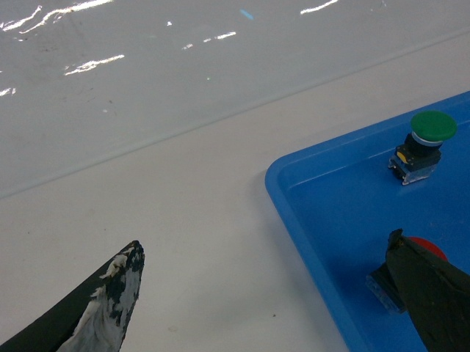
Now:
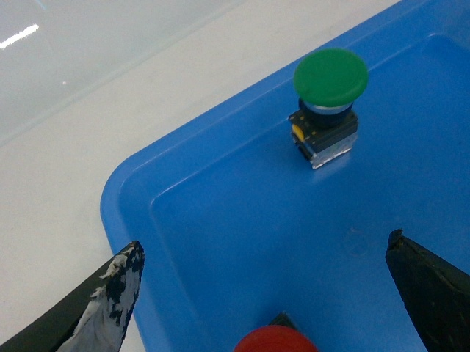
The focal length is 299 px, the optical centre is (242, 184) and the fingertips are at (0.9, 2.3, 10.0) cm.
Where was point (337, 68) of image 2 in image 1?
[438, 120]
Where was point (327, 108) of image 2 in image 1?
[429, 142]
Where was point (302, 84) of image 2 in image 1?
[418, 125]
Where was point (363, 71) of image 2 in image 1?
[454, 124]
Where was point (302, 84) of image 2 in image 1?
[417, 125]
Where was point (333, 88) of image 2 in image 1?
[435, 130]
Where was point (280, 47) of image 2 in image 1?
[374, 107]
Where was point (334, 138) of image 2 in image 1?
[423, 164]
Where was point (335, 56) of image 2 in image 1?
[436, 113]
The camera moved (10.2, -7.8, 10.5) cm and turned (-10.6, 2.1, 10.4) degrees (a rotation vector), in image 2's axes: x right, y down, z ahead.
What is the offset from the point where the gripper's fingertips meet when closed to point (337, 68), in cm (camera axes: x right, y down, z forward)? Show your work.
In image 1: (438, 120)
Lens distortion: small
Corrected for the turn = (438, 120) rotated by (10.6, -2.1, -10.4) degrees = (415, 26)
Disparity in x = 415 − 337 = 78 px
Pixels from centre = 415 − 242 = 173 px
Depth = (focal length × move right − pixels from centre × move ahead) / disparity = (299 × 10.2 − 173 × 10.5) / 78 = (3049.8 − 1816.5) / 78 = 1233.3 / 78 = 15.8 cm
Right of the camera = (x − centre x) × depth / focal length = (337 − 242) × 15.8 / 299 = 5.0 cm
Down from the camera = (y − centre y) × depth / focal length = (68 − 184) × 15.8 / 299 = -6.1 cm
From the fingertips = (right, down, depth) − fingertips = (5.0, -6.1, 15.8) − (0.9, 2.3, 10.0) = (4.1, -8.4, 5.8) cm
Between the fingers? no
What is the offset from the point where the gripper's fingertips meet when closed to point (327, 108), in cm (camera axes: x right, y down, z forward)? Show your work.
In image 1: (429, 142)
Lens distortion: small
Corrected for the turn = (429, 142) rotated by (10.6, -2.1, -10.4) degrees = (408, 51)
Disparity in x = 408 − 327 = 81 px
Pixels from centre = 408 − 242 = 166 px
Depth = (focal length × move right − pixels from centre × move ahead) / disparity = (299 × 10.2 − 166 × 10.5) / 81 = (3049.8 − 1743) / 81 = 1306.8 / 81 = 16.1 cm
Right of the camera = (x − centre x) × depth / focal length = (327 − 242) × 16.1 / 299 = 4.6 cm
Down from the camera = (y − centre y) × depth / focal length = (108 − 184) × 16.1 / 299 = -4.1 cm
From the fingertips = (right, down, depth) − fingertips = (4.6, -4.1, 16.1) − (0.9, 2.3, 10.0) = (3.7, -6.4, 6.1) cm
Between the fingers? no
